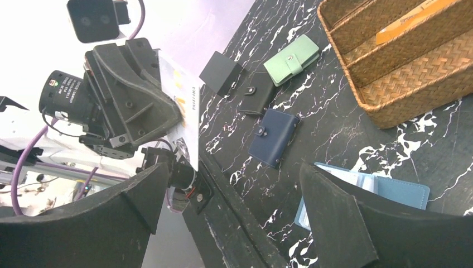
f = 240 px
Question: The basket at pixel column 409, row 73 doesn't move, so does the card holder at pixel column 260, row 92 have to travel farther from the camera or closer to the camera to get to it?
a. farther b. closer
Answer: b

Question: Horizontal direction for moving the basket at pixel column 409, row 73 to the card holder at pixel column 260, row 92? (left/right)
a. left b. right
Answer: a

